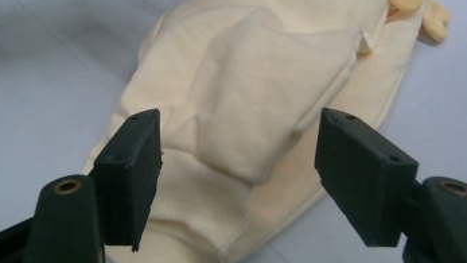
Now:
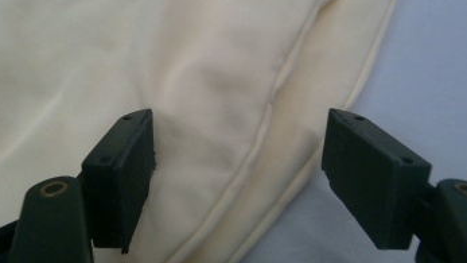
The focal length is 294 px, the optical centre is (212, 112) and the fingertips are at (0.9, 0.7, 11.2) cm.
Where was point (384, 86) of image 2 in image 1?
[397, 125]
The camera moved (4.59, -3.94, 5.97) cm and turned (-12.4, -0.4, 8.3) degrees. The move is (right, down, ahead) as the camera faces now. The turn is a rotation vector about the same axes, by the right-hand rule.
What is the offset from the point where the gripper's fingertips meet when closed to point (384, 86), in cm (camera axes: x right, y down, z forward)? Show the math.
In image 1: (397, 125)
Lens distortion: small
Without the rotation = (397, 125) rotated by (12.4, 0.4, -8.3) degrees = (400, 33)
Disparity in y = 33 - 86 = -53 px
Pixels from centre = 33 - 112 = -79 px
Depth = (focal length · move down - pixels from centre · move ahead) / disparity = (294 · (-3.94) - (-79) · 5.97) / (-53) = (-1158.36 - (-471.63)) / (-53) = -686.73 / (-53) = 13.0 cm
Right of the camera = (x - centre x) · depth / focal length = (384 - 212) · 13.0 / 294 = 7.6 cm
Down from the camera = (y - centre y) · depth / focal length = (86 - 112) · 13.0 / 294 = -1.1 cm
Offset = (right, down, depth) - fingertips = (7.6, -1.1, 13.0) - (0.9, 0.7, 11.2) = (6.7, -1.8, 1.8) cm
Would the fingertips close on that exact spot? no
